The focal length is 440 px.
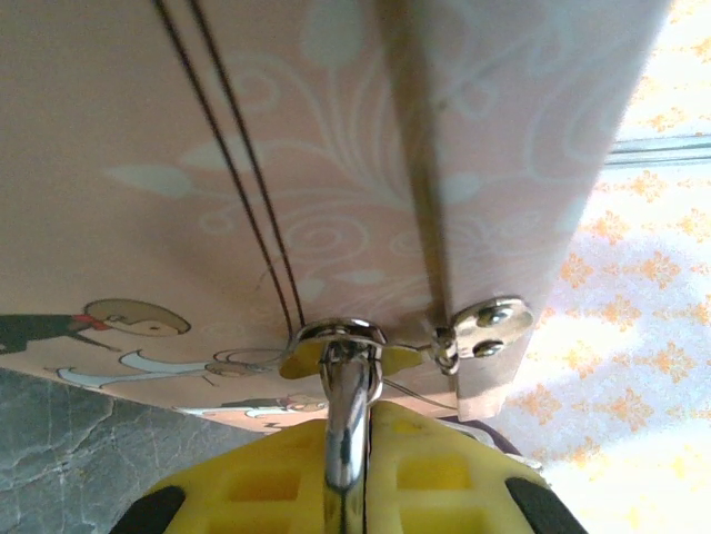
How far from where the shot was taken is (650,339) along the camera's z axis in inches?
25.55

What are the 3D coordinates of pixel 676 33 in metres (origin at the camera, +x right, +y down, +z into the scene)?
(0.393, -0.282, 0.523)

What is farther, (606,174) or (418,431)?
(606,174)

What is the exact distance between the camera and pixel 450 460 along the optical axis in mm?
68

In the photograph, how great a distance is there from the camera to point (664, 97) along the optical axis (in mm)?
622

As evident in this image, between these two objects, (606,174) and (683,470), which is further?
(606,174)

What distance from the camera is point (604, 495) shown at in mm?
603

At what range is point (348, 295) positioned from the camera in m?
0.065

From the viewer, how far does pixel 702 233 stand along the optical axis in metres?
0.675

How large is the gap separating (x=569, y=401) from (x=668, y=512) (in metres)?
0.175

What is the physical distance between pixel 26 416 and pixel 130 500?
53 millimetres

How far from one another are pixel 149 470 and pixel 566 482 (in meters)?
0.646

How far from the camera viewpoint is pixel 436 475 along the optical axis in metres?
0.069

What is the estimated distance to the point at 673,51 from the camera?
0.548m

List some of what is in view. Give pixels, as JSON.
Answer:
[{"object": "shackle", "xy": [344, 412]}]

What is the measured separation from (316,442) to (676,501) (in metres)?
0.732

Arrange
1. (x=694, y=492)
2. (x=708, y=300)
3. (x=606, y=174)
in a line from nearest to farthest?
(x=694, y=492) < (x=708, y=300) < (x=606, y=174)

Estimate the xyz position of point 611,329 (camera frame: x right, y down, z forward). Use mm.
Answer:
(402, 95, 667)
